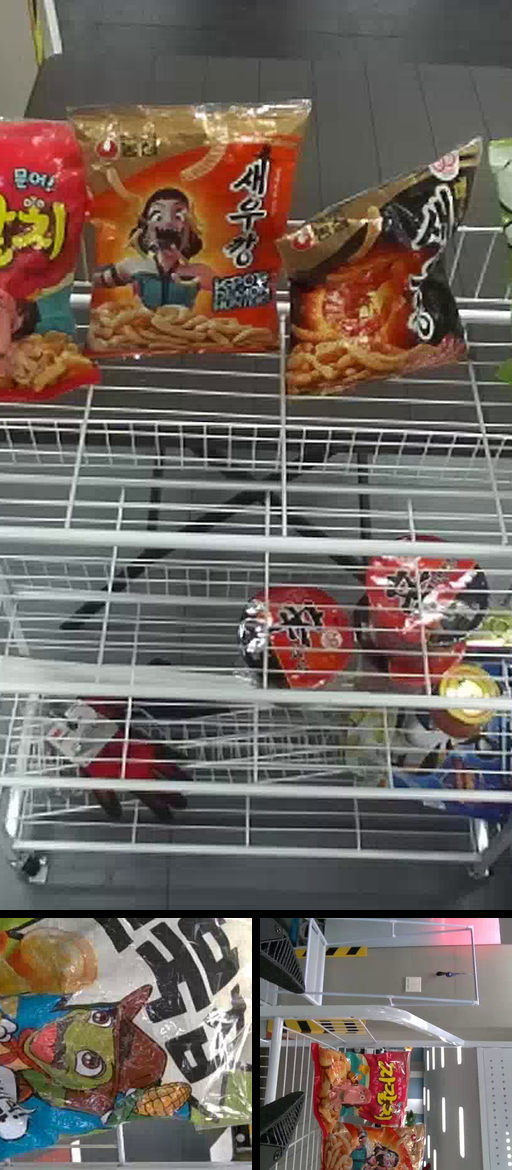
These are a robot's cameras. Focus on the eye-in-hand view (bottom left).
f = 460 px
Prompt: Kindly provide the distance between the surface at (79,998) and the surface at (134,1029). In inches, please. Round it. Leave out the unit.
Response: 1

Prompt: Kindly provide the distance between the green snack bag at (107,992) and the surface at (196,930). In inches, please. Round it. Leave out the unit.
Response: 2

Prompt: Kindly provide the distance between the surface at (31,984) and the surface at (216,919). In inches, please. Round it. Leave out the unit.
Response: 4

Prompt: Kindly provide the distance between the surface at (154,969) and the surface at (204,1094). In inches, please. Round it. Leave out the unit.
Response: 3

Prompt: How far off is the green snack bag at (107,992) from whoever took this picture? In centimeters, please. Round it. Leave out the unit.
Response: 20

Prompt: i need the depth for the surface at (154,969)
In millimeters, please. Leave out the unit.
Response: 207

